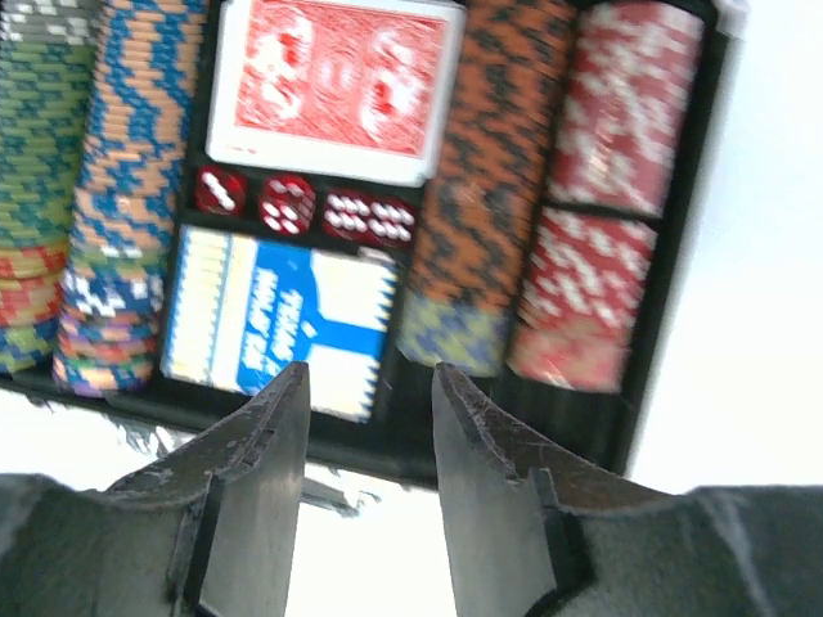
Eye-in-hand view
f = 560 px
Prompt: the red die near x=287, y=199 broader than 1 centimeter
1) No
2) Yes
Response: 2) Yes

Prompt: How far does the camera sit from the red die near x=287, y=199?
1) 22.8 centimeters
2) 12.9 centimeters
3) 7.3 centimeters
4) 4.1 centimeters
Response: 1) 22.8 centimeters

